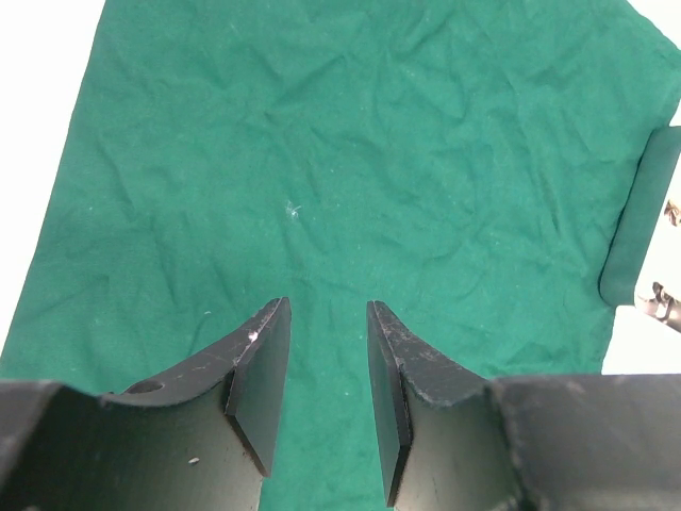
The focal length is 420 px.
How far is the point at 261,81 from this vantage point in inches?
12.02

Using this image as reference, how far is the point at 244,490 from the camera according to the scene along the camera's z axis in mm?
90

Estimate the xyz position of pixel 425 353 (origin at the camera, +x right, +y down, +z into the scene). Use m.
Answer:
(0.018, 0.021, 0.093)

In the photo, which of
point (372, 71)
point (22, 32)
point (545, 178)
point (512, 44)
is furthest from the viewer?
point (545, 178)

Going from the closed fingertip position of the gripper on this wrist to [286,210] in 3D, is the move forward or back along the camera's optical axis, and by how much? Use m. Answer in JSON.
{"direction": "forward", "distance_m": 0.175}

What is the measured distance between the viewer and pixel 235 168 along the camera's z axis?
305mm

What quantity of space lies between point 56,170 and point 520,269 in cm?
41.0

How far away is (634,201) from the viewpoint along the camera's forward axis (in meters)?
0.477

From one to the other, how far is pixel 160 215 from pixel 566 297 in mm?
423

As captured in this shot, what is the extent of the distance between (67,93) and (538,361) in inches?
19.22

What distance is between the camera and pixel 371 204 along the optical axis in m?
0.354

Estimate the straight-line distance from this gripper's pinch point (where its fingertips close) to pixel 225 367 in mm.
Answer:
67

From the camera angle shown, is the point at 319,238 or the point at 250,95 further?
the point at 319,238

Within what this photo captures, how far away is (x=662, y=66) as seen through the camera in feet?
1.581

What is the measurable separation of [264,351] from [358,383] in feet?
0.906

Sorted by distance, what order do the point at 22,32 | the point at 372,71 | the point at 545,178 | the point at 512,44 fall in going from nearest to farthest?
the point at 22,32 → the point at 372,71 → the point at 512,44 → the point at 545,178

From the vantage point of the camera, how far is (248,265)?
318 mm

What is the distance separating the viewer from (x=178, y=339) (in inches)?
11.95

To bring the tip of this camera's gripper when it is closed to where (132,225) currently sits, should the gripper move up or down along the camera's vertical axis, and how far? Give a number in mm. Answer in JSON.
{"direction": "up", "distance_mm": 41}

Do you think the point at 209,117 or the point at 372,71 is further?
the point at 372,71

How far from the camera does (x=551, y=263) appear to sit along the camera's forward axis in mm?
449

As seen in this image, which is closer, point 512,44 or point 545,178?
point 512,44

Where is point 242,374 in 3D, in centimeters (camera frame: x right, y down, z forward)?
(-2.1, 2.3, 8.6)

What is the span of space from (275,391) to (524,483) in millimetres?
103

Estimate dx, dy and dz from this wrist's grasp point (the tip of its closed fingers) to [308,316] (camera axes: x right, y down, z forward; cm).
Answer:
(-2.3, 2.9, 19.3)

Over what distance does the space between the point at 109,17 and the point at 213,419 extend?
11.61 inches

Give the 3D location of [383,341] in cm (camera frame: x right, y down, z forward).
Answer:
(1.0, 2.0, 10.3)
